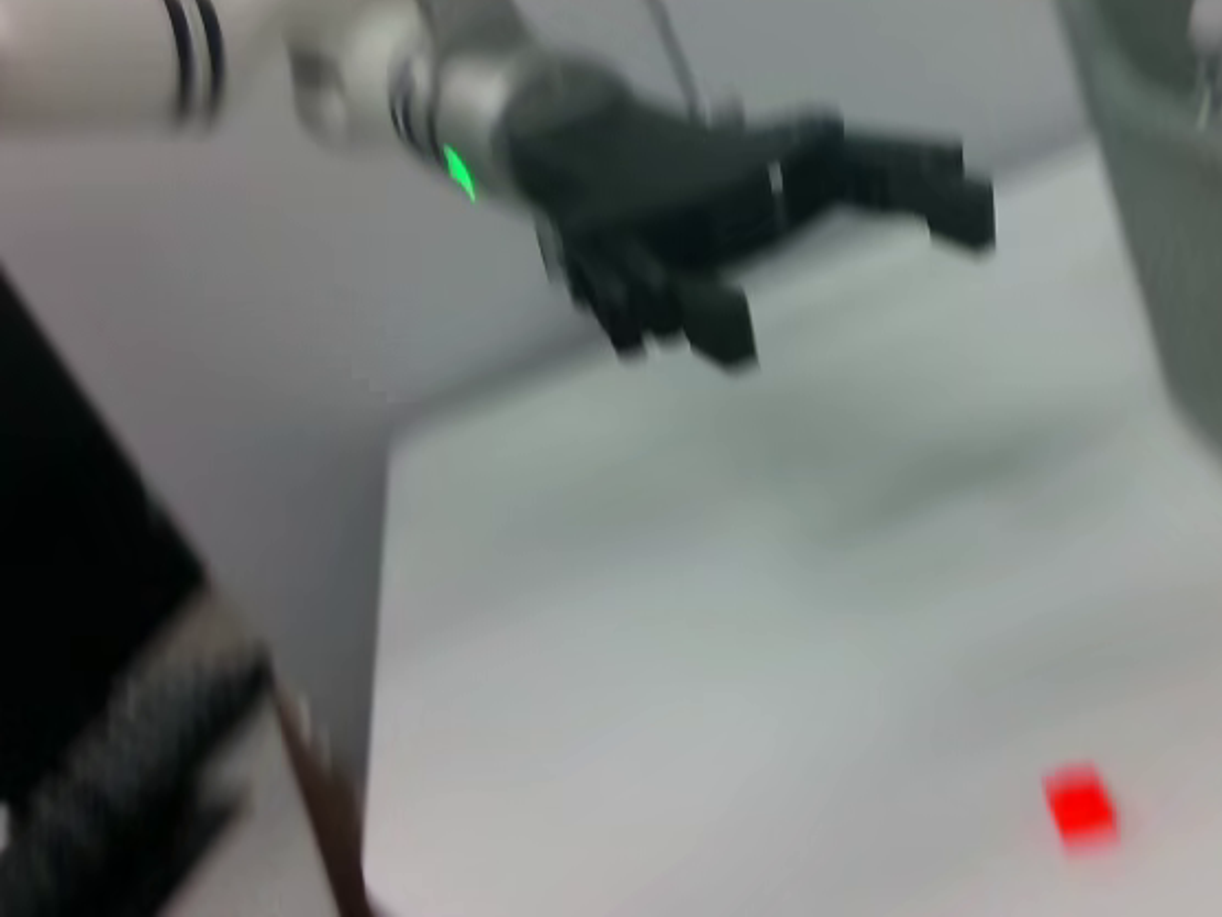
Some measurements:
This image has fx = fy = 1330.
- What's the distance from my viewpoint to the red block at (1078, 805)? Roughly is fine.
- ~38 centimeters
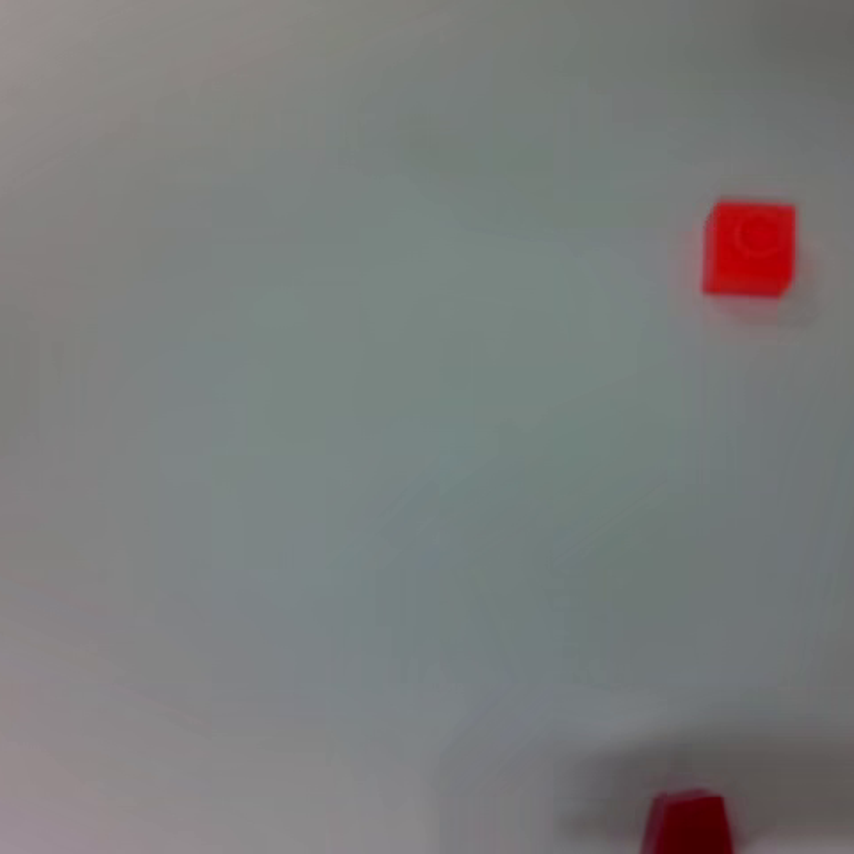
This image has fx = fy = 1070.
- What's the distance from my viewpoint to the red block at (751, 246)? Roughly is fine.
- ~22 centimeters
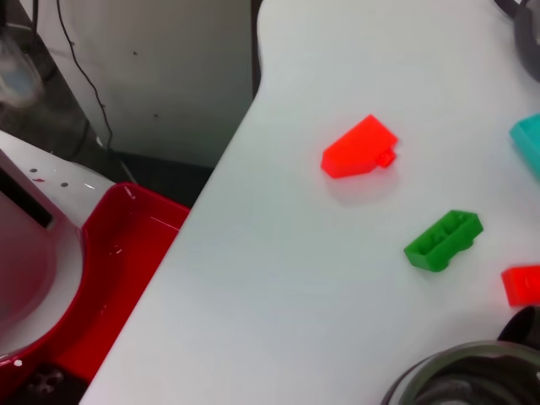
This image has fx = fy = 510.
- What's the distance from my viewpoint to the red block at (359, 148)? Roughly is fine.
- ~24 centimeters
